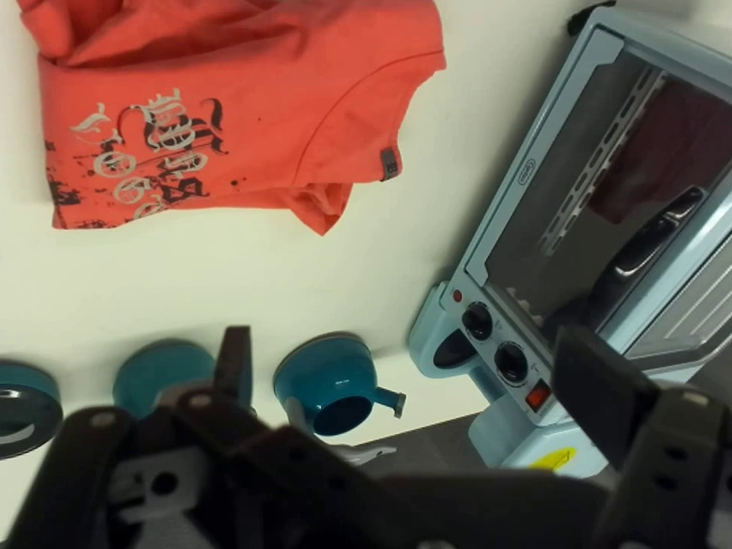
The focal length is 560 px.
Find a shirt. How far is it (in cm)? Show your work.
Location: (258, 114)
Edge pixels: (41, 117), (403, 117)
Size in the image = 403 - 41 = 362 px
Real size ≈ 25.4 cm
Distance from the camera = focal length * real size / size in the image = 560 * 25.4 / 362 = 39.3 cm
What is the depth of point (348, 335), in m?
0.652
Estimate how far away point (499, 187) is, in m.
0.574
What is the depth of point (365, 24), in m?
0.352
